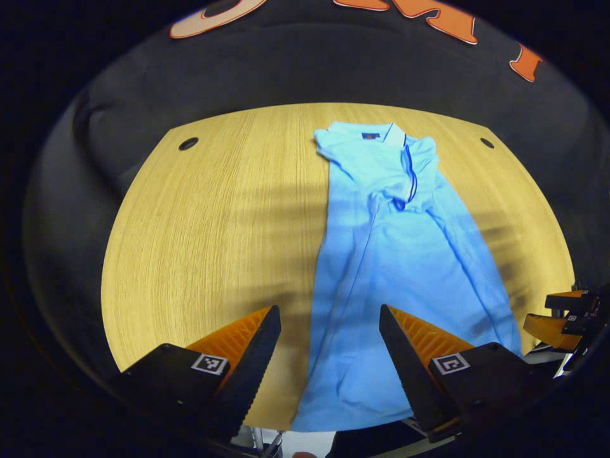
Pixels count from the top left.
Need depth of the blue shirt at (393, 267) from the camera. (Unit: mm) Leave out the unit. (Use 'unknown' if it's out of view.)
235
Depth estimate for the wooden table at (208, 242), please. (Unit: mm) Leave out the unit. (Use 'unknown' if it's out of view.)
280
